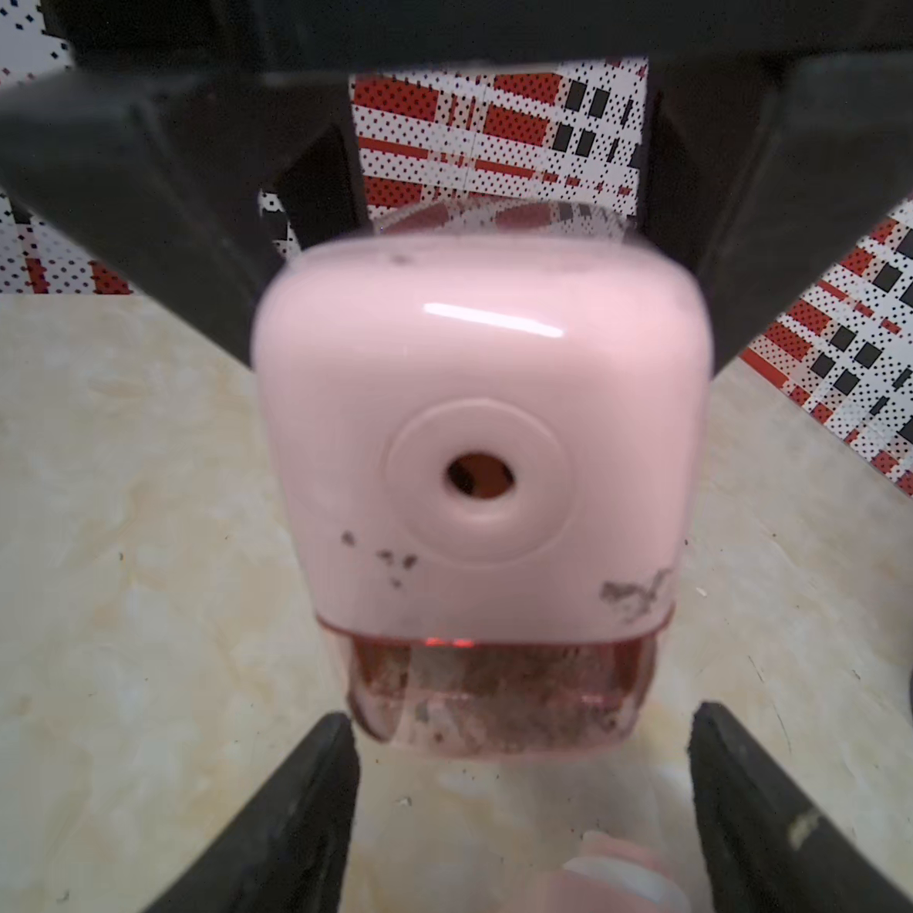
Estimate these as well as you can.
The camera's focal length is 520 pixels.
The alignment correction needed for the pink sharpener at column 484, row 374 in the gripper frame is 0 cm to the left and 7 cm up.
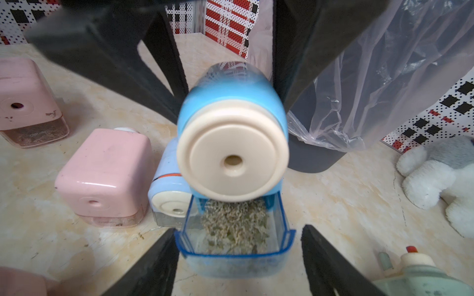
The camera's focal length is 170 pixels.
The alignment correction needed for the pale green sharpener at column 417, row 279 in the gripper frame is 17 cm to the right and 9 cm down.
